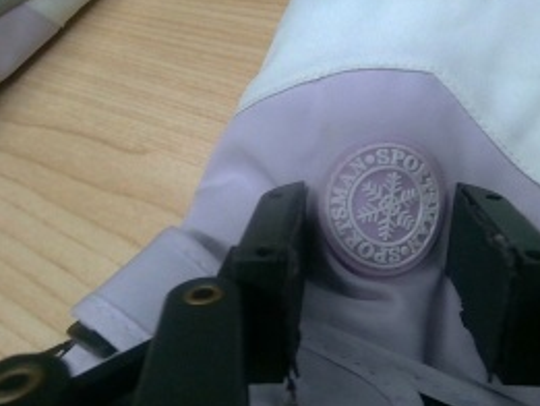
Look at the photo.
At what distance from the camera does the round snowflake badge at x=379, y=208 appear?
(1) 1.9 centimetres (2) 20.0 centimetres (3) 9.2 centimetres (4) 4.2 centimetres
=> (3)
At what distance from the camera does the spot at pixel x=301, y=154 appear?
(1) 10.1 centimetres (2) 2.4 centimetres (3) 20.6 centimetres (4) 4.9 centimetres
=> (1)
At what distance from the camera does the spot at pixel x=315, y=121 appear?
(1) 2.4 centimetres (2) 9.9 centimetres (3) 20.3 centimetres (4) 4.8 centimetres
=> (2)
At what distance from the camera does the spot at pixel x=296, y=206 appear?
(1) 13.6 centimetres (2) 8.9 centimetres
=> (2)
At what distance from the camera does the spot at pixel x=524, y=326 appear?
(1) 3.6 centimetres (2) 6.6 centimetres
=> (2)
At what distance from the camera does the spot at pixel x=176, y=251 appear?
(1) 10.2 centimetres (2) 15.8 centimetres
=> (1)
